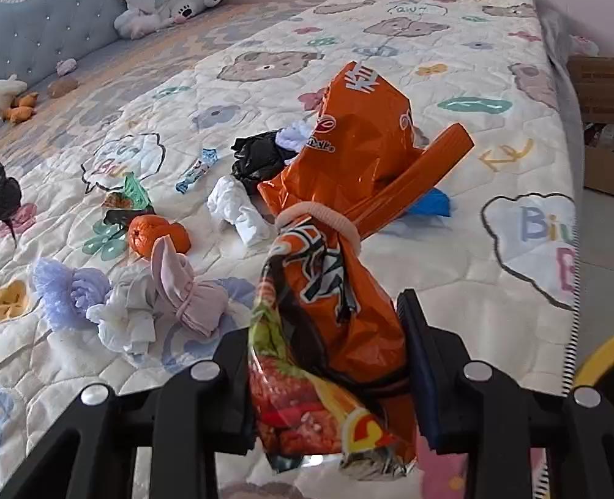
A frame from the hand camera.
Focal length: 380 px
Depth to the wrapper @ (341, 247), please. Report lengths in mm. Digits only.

104

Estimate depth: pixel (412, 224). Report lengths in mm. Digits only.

325

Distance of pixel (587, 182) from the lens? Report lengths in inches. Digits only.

42.2

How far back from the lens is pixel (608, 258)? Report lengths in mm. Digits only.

878

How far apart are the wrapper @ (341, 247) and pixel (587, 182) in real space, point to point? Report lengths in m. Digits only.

1.414

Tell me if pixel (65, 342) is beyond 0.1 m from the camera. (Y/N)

Y

